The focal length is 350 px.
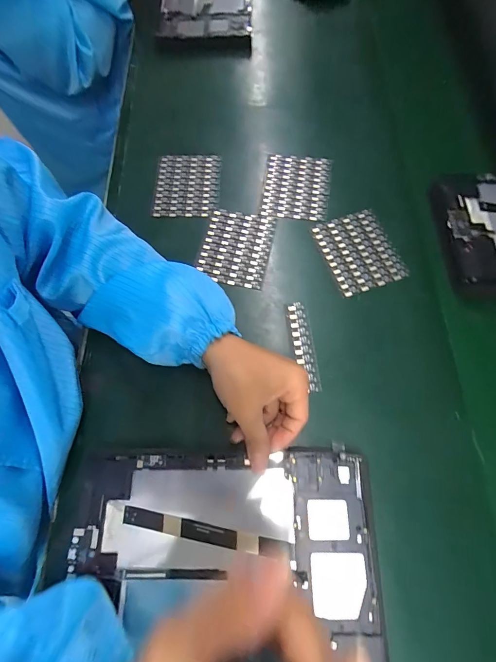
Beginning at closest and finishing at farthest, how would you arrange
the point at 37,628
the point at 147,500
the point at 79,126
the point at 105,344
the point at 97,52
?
the point at 37,628 → the point at 147,500 → the point at 105,344 → the point at 97,52 → the point at 79,126

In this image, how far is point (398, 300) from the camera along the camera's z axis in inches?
15.51

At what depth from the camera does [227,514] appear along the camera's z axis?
0.29 m

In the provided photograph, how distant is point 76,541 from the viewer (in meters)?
0.29

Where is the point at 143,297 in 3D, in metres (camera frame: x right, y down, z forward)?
(-0.091, -0.029, 0.305)

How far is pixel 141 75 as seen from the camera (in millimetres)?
595

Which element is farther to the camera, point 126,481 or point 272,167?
point 272,167

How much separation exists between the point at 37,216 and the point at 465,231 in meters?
0.45

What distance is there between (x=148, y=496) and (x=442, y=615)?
0.28m

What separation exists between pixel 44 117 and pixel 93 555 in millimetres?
782

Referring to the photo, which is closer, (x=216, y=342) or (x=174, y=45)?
(x=216, y=342)

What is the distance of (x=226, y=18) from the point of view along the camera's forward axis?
610 mm

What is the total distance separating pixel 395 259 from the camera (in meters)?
0.41

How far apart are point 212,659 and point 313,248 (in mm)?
375

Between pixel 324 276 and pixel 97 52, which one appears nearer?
pixel 324 276

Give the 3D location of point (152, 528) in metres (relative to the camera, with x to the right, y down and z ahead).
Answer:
(-0.080, 0.166, 0.292)

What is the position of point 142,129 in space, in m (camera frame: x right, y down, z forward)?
(-0.181, -0.346, 0.598)

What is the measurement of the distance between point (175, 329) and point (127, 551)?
0.612ft

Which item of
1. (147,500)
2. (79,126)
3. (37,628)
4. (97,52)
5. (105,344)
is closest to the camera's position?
(37,628)

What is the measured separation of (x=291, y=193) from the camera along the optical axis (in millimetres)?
458

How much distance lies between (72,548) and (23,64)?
69.6 centimetres

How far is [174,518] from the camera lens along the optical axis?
295 mm

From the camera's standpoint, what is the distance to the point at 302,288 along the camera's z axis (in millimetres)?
397
